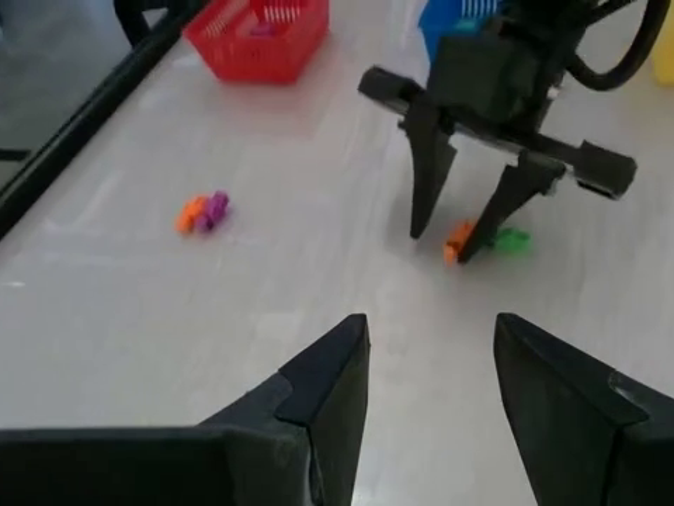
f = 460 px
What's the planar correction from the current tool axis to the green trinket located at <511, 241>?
7.7 cm to the right, 4.4 cm down

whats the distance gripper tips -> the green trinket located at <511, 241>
23.1 cm

